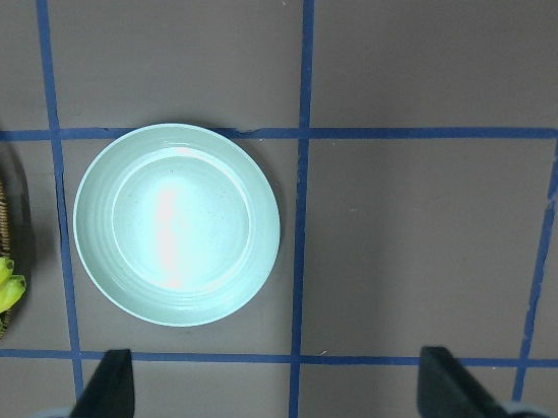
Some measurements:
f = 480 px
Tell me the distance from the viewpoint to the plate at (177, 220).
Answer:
~46.8cm
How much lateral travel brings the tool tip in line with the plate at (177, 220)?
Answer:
Left by 8.1cm
